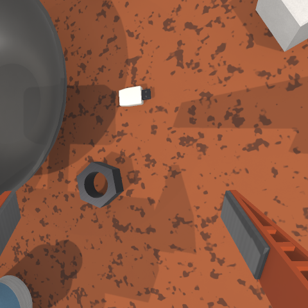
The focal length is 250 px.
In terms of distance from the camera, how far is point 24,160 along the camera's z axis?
217mm

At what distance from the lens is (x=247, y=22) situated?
0.188 metres

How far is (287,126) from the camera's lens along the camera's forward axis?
0.596 feet

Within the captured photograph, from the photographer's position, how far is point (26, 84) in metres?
0.227

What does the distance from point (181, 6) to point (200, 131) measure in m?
0.098

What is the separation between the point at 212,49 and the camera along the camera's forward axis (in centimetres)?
19.3

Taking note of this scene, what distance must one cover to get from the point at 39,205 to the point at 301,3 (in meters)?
0.241

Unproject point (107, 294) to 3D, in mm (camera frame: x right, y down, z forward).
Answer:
(-40, 119, 209)

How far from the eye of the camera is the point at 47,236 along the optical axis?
0.223 meters

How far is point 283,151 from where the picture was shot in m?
0.182

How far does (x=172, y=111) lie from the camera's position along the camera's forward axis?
7.83 inches

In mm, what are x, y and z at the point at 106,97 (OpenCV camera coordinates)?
(-42, -49, 212)

